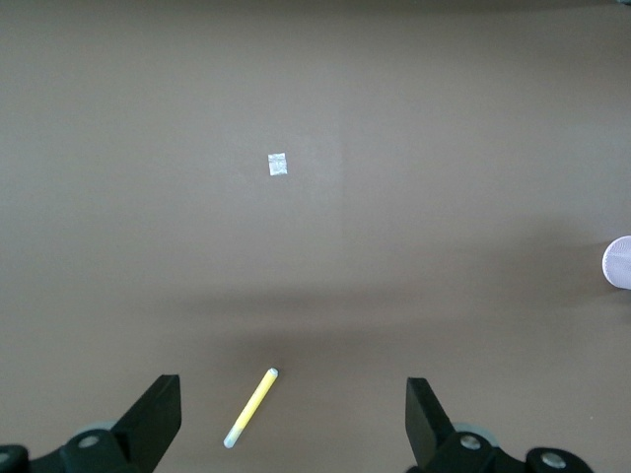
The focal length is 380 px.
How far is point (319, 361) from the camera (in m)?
0.564
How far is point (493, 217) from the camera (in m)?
0.563
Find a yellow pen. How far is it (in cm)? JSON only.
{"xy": [251, 407], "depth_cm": 55.3}
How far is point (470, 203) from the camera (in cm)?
56.0
